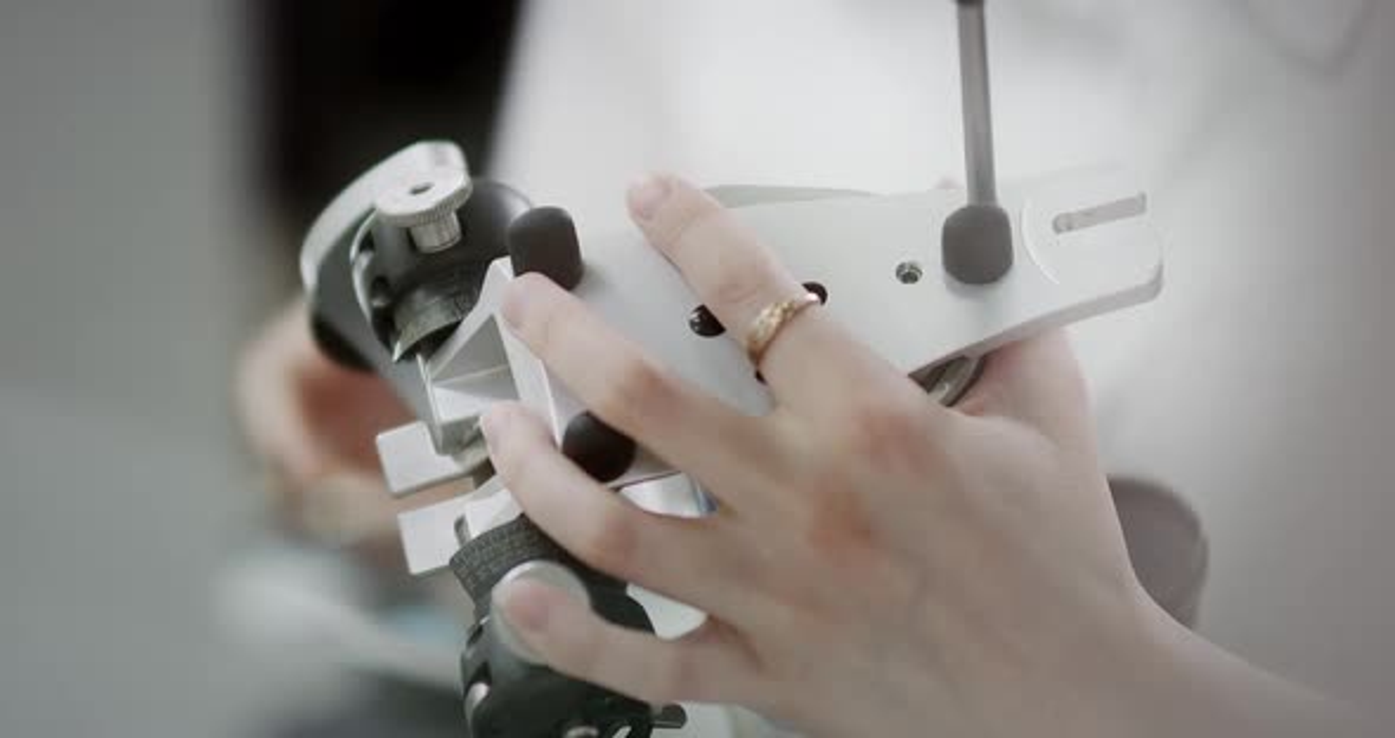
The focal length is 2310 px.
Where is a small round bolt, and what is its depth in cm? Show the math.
Position in the image: (429, 206)
Endpoints: (386, 223), (471, 188)
Size in the image = sqrt((471 - 386)^2 + (223 - 188)^2) = 92 px
Actual size ≈ 2.1 cm
Distance from the camera = focal length * actual size / size in the image = 2310 * 2.1 / 92 = 52.7 cm
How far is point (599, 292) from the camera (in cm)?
48.2
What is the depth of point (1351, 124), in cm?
61.2
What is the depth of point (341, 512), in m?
0.740
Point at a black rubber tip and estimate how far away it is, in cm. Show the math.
Position in the image: (547, 247)
Endpoints: (516, 218), (580, 280)
Size in the image = sqrt((580 - 516)^2 + (280 - 218)^2) = 89 px
Actual size ≈ 1.8 cm
Distance from the camera = focal length * actual size / size in the image = 2310 * 1.8 / 89 = 46.7 cm
